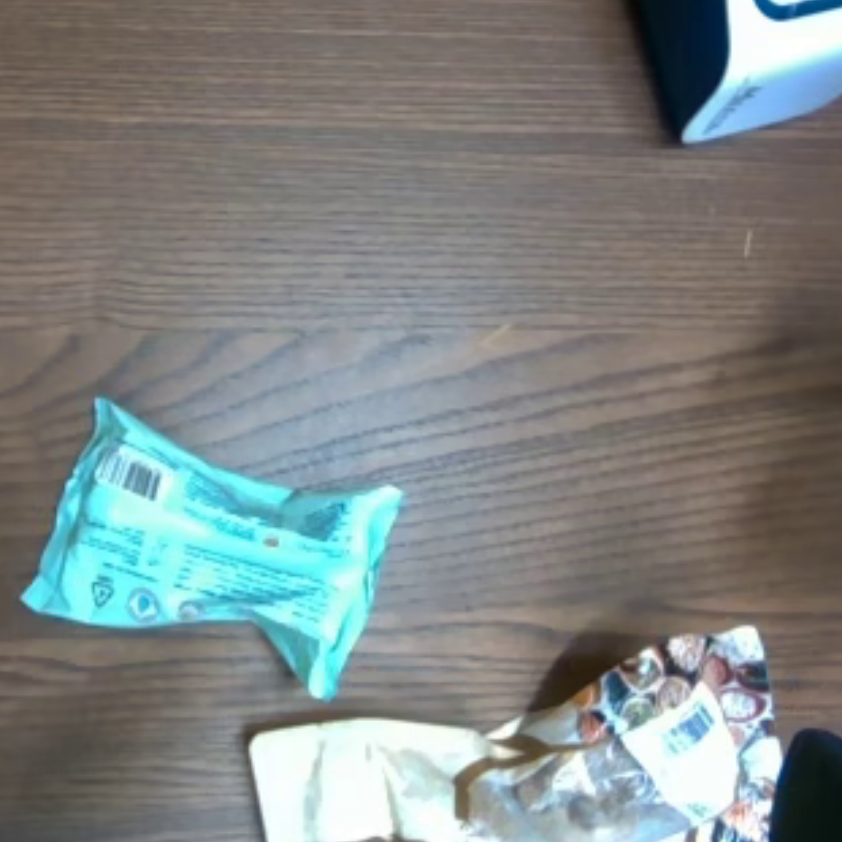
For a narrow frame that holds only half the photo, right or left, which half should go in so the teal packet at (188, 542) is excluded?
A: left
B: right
B
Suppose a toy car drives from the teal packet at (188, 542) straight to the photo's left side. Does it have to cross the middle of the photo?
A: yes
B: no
B
